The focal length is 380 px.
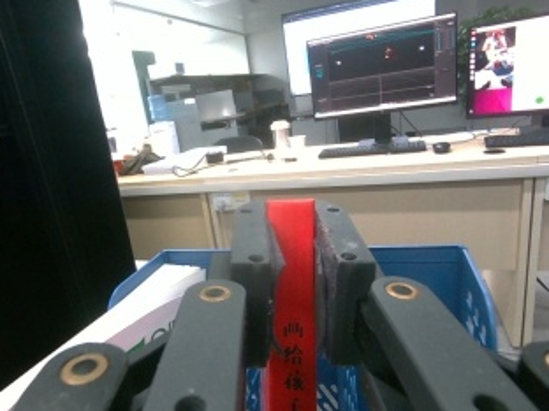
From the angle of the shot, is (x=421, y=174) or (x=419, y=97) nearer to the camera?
(x=421, y=174)

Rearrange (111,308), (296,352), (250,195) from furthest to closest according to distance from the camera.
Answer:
(250,195) > (111,308) > (296,352)

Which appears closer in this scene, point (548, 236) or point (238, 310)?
point (238, 310)

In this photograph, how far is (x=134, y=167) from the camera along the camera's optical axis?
1907 mm

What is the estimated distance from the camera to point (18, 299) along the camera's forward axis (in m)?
1.297

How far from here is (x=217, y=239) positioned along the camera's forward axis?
1.695 m

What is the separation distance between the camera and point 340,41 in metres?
1.683

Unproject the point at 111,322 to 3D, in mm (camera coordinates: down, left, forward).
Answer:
(81, 113, 258)

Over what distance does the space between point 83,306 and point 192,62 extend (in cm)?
455.2

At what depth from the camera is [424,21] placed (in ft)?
5.234

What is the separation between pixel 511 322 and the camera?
1.523 meters

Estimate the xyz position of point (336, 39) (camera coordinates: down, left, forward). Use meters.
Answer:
(-0.725, -0.270, 1.683)

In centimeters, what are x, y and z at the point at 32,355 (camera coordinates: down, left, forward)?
(55.7, 89.5, 135.1)

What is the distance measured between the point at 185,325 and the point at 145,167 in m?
1.897

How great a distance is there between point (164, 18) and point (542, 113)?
4883 mm

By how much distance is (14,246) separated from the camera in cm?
128.8

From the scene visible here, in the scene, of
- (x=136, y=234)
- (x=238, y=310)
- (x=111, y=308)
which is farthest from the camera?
(x=136, y=234)

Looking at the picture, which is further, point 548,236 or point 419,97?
point 419,97

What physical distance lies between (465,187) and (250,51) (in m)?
4.495

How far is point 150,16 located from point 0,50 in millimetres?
4407

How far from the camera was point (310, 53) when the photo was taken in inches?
68.02

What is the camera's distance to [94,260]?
1454mm

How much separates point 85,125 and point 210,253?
119.4cm
